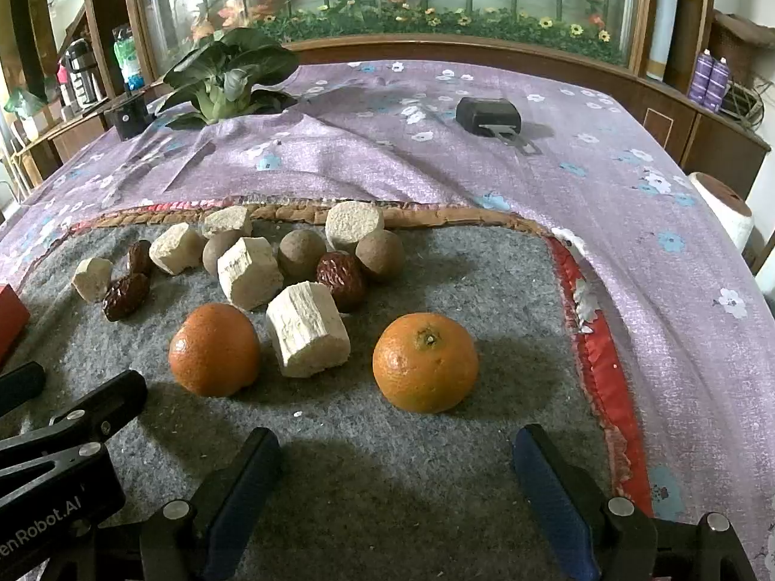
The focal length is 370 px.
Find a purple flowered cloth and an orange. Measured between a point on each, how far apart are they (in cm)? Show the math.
Purple flowered cloth: at (688, 297), depth ≈ 15.8 cm
Orange: at (425, 356), depth ≈ 10.8 cm
Difference across the image ≈ 16.0 cm
Depth difference = 15.8 - 10.8 = 5.0 cm
Total distance = √(difference across the image² + depth difference²) = √(16.0² + 5.0²) = 16.8 cm
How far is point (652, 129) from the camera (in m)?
0.885
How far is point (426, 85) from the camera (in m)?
0.385
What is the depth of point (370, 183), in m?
0.221
